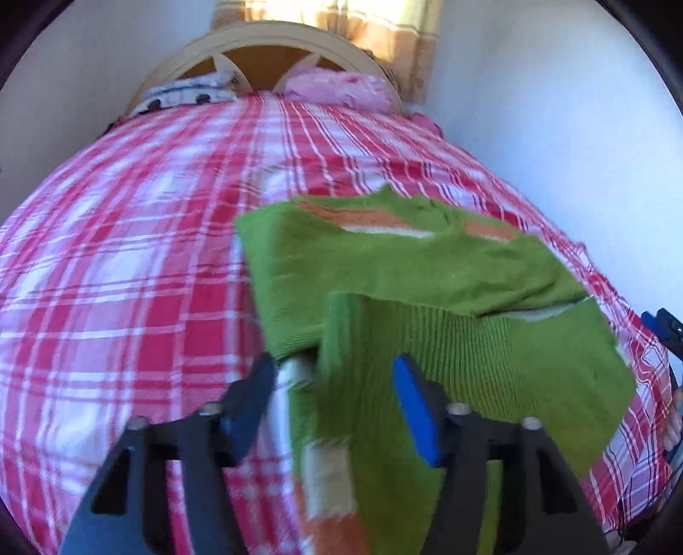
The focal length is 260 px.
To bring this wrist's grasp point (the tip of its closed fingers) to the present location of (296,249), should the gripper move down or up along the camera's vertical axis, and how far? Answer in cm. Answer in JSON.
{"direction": "up", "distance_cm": 6.6}

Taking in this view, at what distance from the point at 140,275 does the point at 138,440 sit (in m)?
0.18

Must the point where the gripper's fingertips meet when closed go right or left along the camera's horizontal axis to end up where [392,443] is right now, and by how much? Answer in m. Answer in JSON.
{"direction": "right", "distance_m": 0.030}

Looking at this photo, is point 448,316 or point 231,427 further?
point 448,316

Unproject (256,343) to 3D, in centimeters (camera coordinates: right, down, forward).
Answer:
(-5.3, 3.5, 17.0)

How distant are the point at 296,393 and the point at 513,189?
2.709ft

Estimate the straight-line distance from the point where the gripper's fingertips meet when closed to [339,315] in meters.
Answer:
0.02

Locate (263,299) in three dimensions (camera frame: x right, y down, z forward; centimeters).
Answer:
(-4.5, 0.5, 16.2)

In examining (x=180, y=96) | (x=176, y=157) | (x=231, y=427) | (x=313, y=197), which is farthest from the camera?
(x=180, y=96)

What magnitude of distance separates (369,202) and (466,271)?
0.15 metres

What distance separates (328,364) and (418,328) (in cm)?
6.1

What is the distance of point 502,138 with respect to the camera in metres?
1.37

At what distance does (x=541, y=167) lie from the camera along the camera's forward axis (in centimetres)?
112.4

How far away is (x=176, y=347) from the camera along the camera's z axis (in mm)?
151

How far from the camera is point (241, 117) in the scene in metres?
0.66

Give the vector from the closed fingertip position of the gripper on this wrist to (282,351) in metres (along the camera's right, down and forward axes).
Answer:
(-0.028, -0.002, 0.007)

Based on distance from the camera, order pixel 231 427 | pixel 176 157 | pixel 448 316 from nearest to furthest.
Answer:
pixel 231 427, pixel 448 316, pixel 176 157

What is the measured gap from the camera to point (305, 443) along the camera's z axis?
4.34 inches

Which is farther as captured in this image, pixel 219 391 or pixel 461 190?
pixel 461 190

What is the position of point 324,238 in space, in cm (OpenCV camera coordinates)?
(-0.8, -4.4, 21.3)

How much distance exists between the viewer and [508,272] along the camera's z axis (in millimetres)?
234

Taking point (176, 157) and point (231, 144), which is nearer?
point (176, 157)

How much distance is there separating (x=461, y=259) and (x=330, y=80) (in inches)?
52.44

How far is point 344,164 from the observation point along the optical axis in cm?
40.5

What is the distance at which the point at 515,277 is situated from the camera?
0.23m

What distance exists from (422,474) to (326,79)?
152.1cm

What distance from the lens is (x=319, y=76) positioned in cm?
105.8
